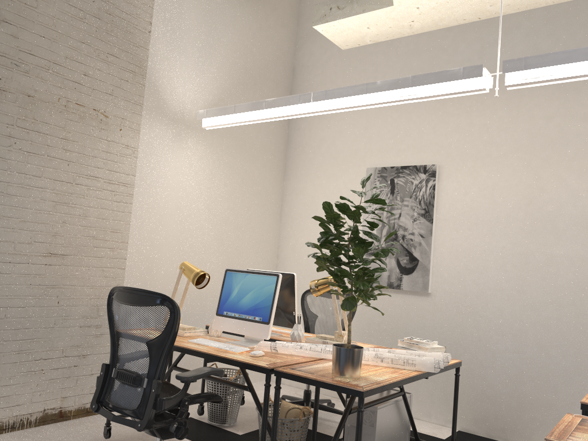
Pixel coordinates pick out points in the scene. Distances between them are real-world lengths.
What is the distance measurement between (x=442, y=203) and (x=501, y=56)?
139 centimetres

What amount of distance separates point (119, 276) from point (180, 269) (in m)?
0.82

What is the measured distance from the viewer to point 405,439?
3.45m

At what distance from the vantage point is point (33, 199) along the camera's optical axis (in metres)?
3.54

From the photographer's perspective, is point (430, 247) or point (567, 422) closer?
point (567, 422)

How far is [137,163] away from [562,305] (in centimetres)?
360

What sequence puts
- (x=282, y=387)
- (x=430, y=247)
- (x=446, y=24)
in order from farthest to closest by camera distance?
(x=282, y=387) → (x=430, y=247) → (x=446, y=24)

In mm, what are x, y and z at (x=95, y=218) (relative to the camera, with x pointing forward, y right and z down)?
(3927, -1530, -76)

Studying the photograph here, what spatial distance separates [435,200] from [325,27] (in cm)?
185

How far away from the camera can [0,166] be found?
336 centimetres

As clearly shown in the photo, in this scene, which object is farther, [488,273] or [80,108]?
[488,273]

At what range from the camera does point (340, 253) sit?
2.58 metres

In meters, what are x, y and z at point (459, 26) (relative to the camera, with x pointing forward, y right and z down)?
(4.77, 1.55, -1.89)

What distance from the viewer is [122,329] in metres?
2.72

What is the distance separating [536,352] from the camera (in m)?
4.08

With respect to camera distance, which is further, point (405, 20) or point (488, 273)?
point (488, 273)

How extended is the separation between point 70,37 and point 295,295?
2.52 metres

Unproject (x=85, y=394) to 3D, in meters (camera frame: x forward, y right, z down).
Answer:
(3.89, -1.60, 1.27)

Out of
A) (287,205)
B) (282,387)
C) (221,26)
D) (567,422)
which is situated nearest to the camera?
(567,422)

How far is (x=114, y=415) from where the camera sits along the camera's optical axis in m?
2.56

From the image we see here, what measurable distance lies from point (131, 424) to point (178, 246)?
7.43 ft

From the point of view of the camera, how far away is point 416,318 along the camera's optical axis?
471cm

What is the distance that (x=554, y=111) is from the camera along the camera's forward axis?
420 centimetres
